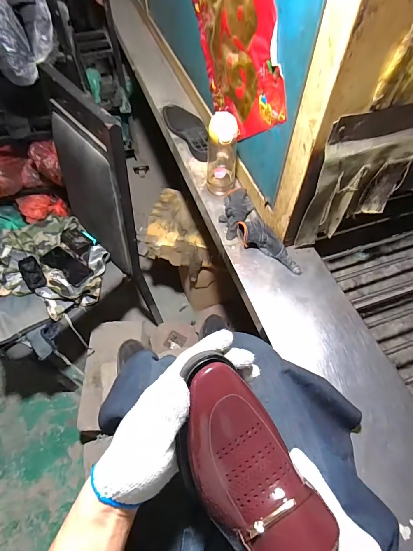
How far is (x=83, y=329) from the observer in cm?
130.5

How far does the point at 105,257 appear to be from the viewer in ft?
3.345

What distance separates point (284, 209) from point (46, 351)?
2.486ft

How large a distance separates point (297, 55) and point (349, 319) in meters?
0.493

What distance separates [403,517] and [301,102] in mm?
697

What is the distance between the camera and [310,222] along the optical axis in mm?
689

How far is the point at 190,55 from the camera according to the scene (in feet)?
4.015

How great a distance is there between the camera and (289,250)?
2.473ft

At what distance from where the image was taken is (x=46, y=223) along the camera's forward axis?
1083mm

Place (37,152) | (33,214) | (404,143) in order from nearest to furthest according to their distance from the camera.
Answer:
(404,143), (37,152), (33,214)

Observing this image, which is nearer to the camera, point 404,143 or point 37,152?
point 404,143

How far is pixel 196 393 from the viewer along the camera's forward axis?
0.268m

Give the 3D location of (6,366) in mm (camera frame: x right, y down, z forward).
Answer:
(-869, 403, 1324)

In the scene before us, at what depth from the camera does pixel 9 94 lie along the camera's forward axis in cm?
151.3

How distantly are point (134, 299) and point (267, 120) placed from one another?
1020 millimetres

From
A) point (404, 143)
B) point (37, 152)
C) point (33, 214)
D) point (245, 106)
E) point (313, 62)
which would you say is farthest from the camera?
point (33, 214)

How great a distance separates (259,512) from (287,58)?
2.098ft

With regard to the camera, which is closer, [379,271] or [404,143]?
[404,143]

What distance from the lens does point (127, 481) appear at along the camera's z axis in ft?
0.831

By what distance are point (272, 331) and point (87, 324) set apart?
3.081 ft

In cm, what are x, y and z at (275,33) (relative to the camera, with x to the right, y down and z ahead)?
(11.8, -40.5, 55.0)

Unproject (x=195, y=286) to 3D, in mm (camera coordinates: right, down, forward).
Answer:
(-44, 50, 1252)
